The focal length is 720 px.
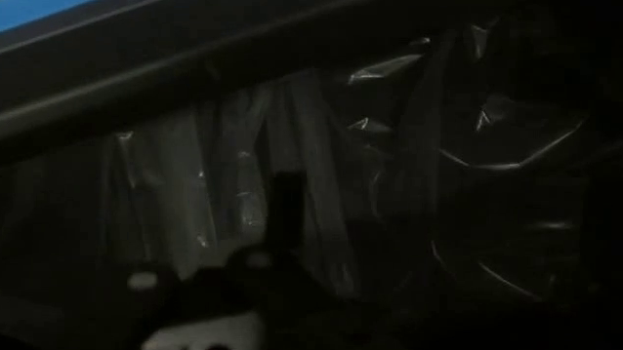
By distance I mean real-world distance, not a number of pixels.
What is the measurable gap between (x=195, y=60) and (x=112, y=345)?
73 millimetres

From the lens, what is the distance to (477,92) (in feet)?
1.711

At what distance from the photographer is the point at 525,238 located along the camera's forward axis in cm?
49.6

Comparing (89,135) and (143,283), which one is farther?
(89,135)

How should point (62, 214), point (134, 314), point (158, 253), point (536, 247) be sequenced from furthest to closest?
point (536, 247), point (158, 253), point (62, 214), point (134, 314)

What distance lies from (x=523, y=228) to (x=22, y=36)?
0.400 meters

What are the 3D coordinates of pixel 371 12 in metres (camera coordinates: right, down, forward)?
(0.013, -0.035, 0.152)

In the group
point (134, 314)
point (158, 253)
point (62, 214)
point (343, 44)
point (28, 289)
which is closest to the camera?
point (134, 314)

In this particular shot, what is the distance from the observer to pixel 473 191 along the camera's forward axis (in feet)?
1.689

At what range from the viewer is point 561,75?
50.2 centimetres

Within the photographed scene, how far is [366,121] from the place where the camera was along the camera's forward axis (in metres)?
0.553

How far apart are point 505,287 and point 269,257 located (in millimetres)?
396

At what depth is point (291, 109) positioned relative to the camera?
0.568 metres

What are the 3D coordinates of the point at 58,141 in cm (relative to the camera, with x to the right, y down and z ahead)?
(-6.0, -0.8, 17.0)

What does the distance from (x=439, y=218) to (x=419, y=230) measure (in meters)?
0.017

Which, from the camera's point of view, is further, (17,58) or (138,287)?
(17,58)

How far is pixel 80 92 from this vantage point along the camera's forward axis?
0.518ft

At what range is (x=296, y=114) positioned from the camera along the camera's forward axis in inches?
22.33

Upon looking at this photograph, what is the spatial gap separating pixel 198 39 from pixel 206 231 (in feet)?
1.085

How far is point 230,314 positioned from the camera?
0.116 m

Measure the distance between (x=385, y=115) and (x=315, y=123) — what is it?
0.180 feet

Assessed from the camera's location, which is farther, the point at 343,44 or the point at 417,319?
the point at 417,319

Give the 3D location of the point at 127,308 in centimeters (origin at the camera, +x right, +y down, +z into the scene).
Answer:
(-2.7, 2.0, 10.9)
